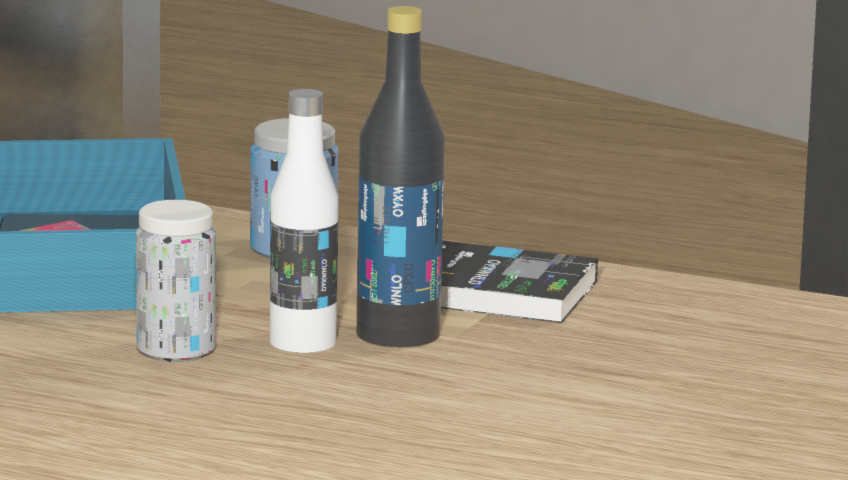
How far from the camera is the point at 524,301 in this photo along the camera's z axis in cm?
317.0

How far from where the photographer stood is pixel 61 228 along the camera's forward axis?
10.829 feet

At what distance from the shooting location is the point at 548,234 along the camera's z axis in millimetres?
6218

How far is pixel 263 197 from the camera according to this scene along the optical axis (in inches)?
129.96

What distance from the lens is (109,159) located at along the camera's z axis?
3430mm

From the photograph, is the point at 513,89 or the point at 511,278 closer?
the point at 511,278

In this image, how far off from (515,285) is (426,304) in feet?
0.432

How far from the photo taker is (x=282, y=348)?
3.083 m

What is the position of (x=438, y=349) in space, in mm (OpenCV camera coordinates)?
(13, 98, 3093)

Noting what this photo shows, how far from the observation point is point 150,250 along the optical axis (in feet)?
9.889

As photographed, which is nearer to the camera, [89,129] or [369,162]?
[369,162]

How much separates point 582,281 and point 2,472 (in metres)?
0.673

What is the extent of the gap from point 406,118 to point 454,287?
217 millimetres

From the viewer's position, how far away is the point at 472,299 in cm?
318.5

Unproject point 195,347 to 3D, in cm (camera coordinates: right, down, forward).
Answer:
(-20.1, 9.5, 304.1)

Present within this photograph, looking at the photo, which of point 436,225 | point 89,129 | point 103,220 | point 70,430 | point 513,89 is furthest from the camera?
point 513,89

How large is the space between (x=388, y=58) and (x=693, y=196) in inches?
136.16
